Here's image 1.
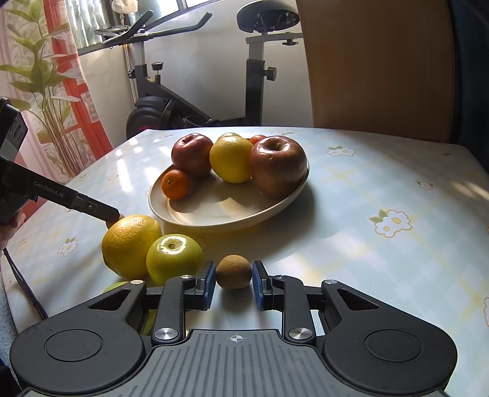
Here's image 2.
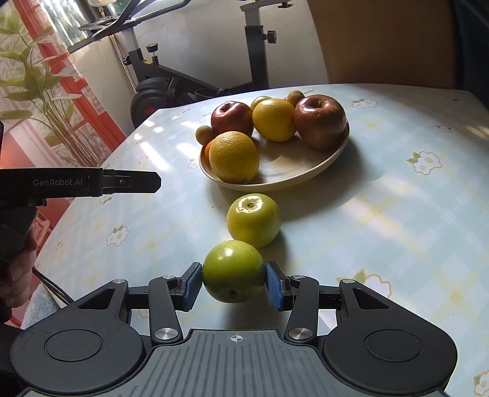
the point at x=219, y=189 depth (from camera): 283 mm
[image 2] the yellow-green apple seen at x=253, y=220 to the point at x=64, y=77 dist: 988 mm
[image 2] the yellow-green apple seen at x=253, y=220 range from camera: 180 mm
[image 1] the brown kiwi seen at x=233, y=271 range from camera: 139 mm
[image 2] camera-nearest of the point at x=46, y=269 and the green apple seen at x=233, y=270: the green apple seen at x=233, y=270
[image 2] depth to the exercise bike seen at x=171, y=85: 899 mm
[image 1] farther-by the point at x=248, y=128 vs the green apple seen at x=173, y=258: 312 mm
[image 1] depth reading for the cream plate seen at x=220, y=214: 250 mm
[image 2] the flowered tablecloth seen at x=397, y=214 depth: 170 mm
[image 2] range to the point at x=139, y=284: 230 mm
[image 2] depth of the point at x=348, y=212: 195 mm
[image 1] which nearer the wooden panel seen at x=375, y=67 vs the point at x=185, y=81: the wooden panel seen at x=375, y=67
